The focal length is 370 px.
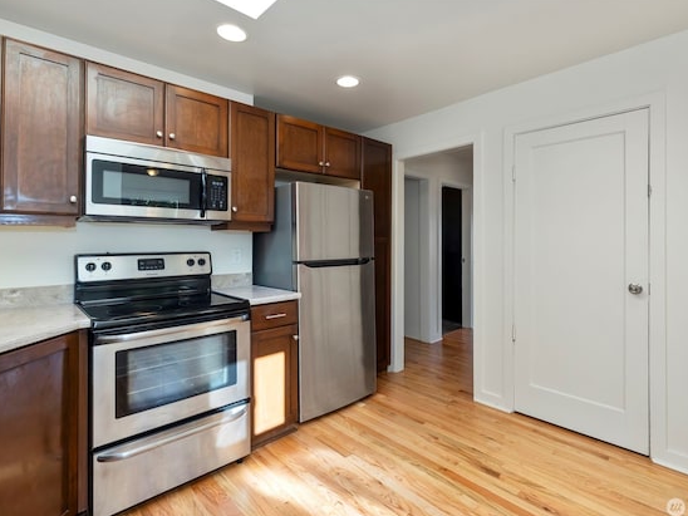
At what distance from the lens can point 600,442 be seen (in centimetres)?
221

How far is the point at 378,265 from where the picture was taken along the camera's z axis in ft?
10.9

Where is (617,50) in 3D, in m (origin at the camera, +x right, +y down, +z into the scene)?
(1.61, -1.22, 2.11)

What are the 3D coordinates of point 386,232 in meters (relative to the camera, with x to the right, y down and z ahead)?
(0.39, -0.23, 3.39)

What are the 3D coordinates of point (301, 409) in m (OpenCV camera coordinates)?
(-0.28, 1.02, 2.47)

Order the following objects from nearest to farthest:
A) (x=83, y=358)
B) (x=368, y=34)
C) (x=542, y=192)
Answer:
(x=83, y=358) < (x=368, y=34) < (x=542, y=192)

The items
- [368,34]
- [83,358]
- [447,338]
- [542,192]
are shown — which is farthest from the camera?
[447,338]

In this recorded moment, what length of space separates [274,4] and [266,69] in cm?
69

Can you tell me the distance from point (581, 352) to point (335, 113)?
2629 mm

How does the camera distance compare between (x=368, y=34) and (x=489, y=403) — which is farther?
(x=489, y=403)

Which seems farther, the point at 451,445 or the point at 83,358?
the point at 451,445

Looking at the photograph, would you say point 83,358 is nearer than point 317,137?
Yes

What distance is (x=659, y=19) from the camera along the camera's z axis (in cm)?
181

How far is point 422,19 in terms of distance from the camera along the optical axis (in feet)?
6.09

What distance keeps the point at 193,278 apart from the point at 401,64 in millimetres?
1939

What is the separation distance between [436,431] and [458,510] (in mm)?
727

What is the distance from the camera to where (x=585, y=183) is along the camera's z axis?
7.47 ft

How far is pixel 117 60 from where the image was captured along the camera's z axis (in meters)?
2.28

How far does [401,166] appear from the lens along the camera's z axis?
350cm

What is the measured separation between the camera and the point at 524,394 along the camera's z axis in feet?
8.49

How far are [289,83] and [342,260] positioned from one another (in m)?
1.31

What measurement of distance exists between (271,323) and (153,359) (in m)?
0.69

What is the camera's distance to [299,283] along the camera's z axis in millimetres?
2461
